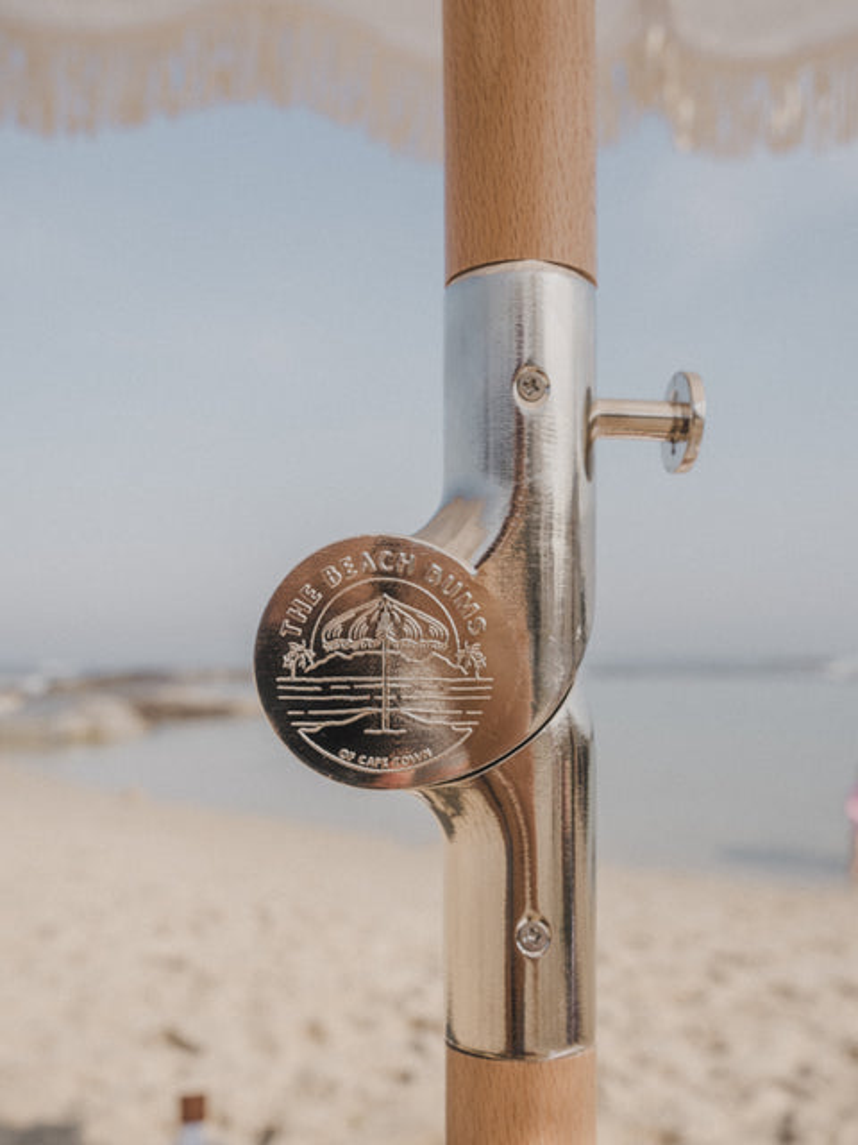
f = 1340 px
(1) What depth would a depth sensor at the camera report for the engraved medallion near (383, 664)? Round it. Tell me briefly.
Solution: It's roughly 11 inches from the lens.
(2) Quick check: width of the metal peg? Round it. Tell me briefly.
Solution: About 1 inch across.
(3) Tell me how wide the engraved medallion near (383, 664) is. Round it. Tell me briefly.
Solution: Around 2 inches, I'd say.
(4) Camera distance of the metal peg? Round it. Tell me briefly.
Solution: Its depth is about 13 inches.
